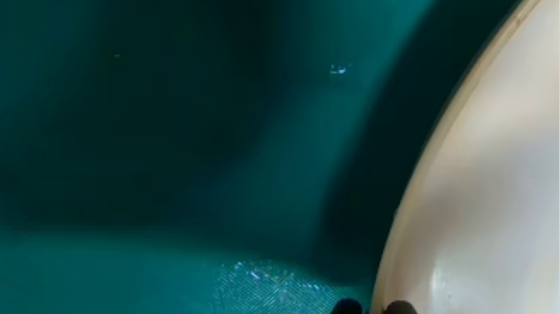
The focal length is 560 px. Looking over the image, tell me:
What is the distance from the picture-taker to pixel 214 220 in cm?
10.1

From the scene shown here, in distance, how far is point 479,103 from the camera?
0.09m

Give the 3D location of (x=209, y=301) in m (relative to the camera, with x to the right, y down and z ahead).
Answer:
(-0.012, 0.026, 0.107)

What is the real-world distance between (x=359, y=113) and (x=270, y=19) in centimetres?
2.1

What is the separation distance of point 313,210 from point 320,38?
1.19 inches

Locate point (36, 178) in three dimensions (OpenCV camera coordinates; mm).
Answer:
(-39, 3, 98)

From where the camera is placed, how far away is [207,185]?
9.8 centimetres

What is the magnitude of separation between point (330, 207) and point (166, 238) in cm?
2.9

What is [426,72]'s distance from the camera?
0.09m

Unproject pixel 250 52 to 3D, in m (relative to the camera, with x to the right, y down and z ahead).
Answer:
(-0.004, -0.017, 0.089)

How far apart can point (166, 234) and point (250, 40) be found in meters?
0.04

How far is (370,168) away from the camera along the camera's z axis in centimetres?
9.6

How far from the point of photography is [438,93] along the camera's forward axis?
9.3 centimetres

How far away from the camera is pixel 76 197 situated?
3.90 inches

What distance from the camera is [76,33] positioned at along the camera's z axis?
8.9cm

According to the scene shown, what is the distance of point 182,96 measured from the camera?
0.302ft

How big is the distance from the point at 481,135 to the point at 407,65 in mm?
18

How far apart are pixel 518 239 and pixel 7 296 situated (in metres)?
0.09
